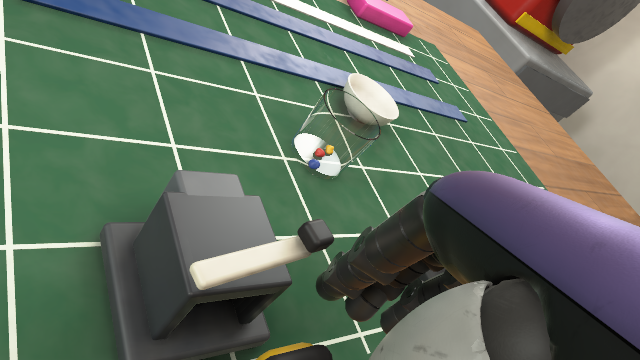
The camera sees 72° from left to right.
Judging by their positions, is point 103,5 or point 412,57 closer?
point 103,5

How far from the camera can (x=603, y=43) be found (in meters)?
3.073

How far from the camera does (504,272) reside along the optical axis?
131 mm

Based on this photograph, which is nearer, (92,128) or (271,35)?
(92,128)

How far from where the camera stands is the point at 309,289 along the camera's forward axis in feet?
1.517

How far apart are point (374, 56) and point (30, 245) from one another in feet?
2.720

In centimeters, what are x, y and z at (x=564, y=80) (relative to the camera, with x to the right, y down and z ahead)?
(129.9, -52.9, 235.8)

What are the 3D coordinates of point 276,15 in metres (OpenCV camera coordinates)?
(-0.083, -0.312, 0.842)

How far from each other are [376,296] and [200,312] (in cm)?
14.0

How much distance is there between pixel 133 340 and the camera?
310mm

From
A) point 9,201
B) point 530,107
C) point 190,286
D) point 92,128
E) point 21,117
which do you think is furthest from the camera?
point 530,107

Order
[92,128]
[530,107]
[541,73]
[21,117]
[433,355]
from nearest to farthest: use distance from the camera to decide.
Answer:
[433,355] < [21,117] < [92,128] < [530,107] < [541,73]

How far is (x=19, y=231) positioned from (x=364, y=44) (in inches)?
33.12

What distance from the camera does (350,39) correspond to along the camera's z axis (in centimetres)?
99.1

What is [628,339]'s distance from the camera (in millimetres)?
87

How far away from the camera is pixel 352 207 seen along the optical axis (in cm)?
59.9

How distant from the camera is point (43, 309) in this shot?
310 millimetres

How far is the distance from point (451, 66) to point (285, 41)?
2.442 ft

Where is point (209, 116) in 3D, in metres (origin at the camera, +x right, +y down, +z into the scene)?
(-0.136, -0.078, 0.548)

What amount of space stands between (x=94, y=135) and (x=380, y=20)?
91.6cm

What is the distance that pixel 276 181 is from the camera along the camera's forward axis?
0.542m

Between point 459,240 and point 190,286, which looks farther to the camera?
point 190,286

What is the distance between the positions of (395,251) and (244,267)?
0.089 meters
